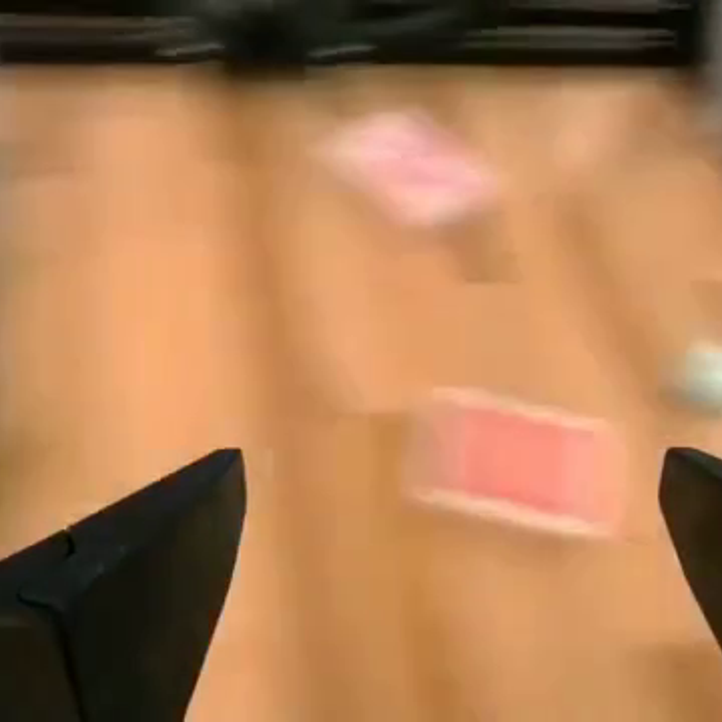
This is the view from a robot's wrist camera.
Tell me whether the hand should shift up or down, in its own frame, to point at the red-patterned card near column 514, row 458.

down

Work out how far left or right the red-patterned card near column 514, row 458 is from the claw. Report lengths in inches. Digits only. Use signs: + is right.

1.8

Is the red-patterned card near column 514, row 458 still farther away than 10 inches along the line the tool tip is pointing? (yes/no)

no

